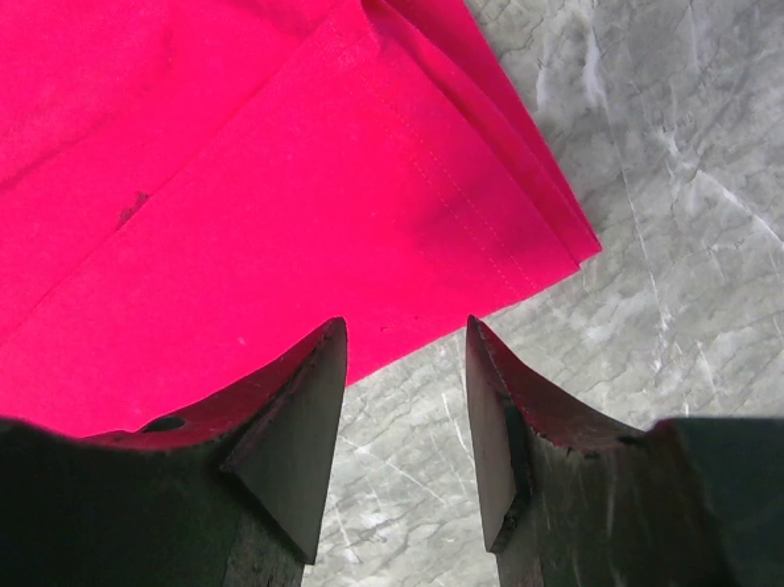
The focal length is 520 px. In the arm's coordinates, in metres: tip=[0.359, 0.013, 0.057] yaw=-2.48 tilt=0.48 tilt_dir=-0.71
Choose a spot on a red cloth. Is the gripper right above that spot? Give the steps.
Red cloth: at (248, 148)
Spot straight below the gripper: (421, 270)
Offset right in the picture ≈ -0.058 m
Offset up in the picture ≈ 0.044 m
Picture right, in the arm's axes = (cos(yaw), sin(yaw)) = (cos(-2.48), sin(-2.48)) = (-0.789, -0.614)
Picture up, in the arm's axes = (-sin(yaw), cos(yaw)) = (0.614, -0.789)
Move = offset right × picture right + offset up × picture up = -0.058 × (-0.789, -0.614) + 0.044 × (0.614, -0.789) = (0.073, 0.001) m
New position = tip + move = (0.359, 0.013) + (0.073, 0.001) = (0.432, 0.014) m
Distance to move = √(0.073² + 0.001²) = 0.073 m
Lined up (within 0.02 m)? 0.073 ≥ 0.02, so no
